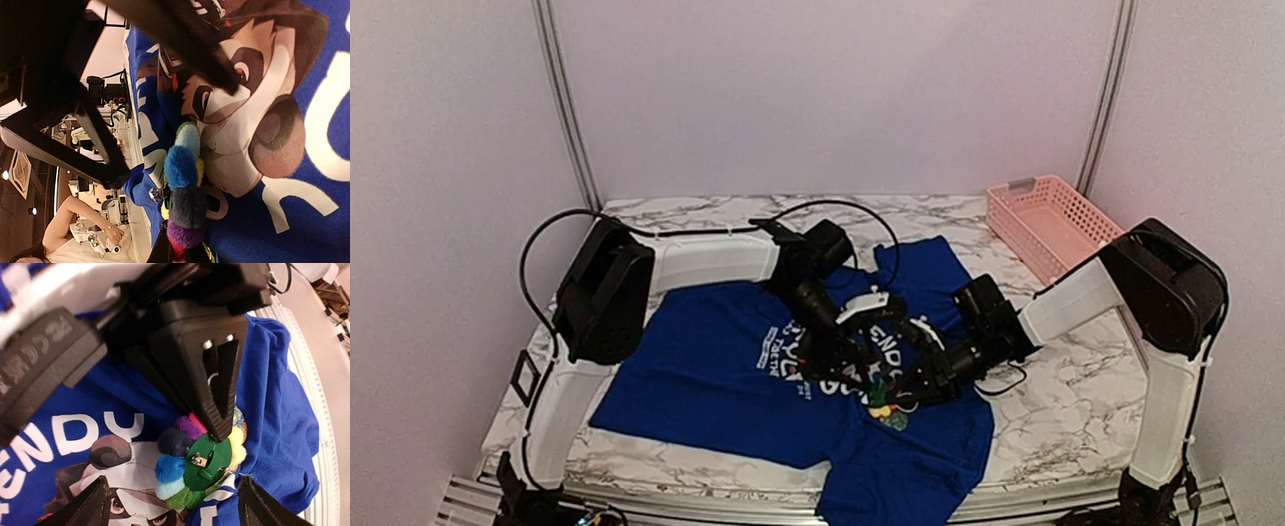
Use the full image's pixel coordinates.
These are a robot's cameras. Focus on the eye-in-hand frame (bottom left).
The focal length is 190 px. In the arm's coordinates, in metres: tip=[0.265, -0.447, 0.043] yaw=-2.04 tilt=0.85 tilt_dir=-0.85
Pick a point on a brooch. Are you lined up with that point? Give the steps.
Brooch: pixel (197, 467)
Where the gripper would land if lowered vertically: (172, 488)
Offset right in the picture: about 0.016 m
Offset up in the picture: about 0.011 m
Picture right, in the arm's axes = (cos(yaw), sin(yaw)) = (cos(-2.04), sin(-2.04)) = (-0.452, -0.892)
Picture up, in the arm's axes = (-sin(yaw), cos(yaw)) = (0.892, -0.452)
Move = offset right * picture right + offset up * picture up = 0.016 * (-0.452, -0.892) + 0.011 * (0.892, -0.452) = (0.003, -0.019) m
New position = tip + move = (0.265, -0.447) + (0.003, -0.019) = (0.268, -0.466) m
Distance to move = sqrt(0.003^2 + (-0.019)^2) = 0.019 m
Lined up (within 0.02 m)? 0.019 < 0.02, so yes
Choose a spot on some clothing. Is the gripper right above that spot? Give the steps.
Clothing: pixel (279, 400)
Where the gripper would land if lowered vertically: (172, 488)
Offset right in the picture: about 0.105 m
Offset up in the picture: about 0.062 m
Picture right, in the arm's axes = (cos(yaw), sin(yaw)) = (cos(-2.04), sin(-2.04)) = (-0.452, -0.892)
Picture up, in the arm's axes = (-sin(yaw), cos(yaw)) = (0.892, -0.452)
Move = offset right * picture right + offset up * picture up = 0.105 * (-0.452, -0.892) + 0.062 * (0.892, -0.452) = (0.008, -0.122) m
New position = tip + move = (0.265, -0.447) + (0.008, -0.122) = (0.273, -0.569) m
Distance to move = sqrt(0.008^2 + (-0.122)^2) = 0.122 m
Lined up (within 0.02 m)? 0.122 >= 0.02, so no
